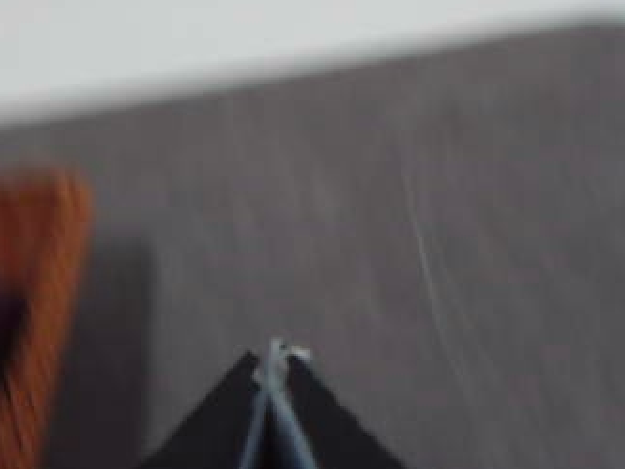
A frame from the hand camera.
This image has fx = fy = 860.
Pick the farther one: the surface at (278,67) or the surface at (278,372).
Answer:
The surface at (278,67)
Pick the farther one: the surface at (144,194) or the surface at (260,16).
Answer:
The surface at (260,16)
Pick the farther one: the surface at (297,69) or the surface at (379,177).
Answer:
The surface at (297,69)
how far away is the surface at (622,301) from the camera in this shot
Answer:
0.386 meters
